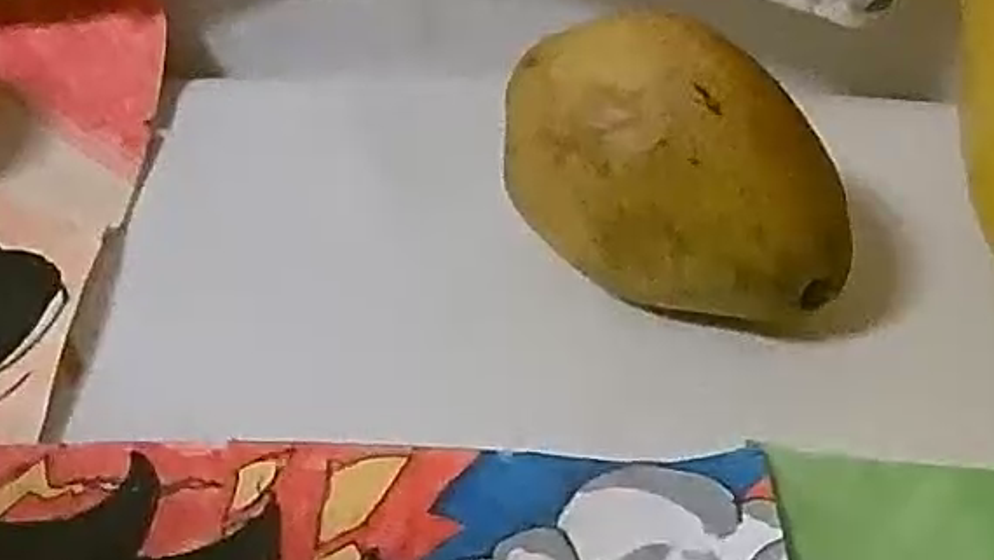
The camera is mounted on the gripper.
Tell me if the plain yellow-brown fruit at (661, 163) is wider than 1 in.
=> yes
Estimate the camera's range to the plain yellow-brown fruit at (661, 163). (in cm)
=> Estimated at 22.0 cm.
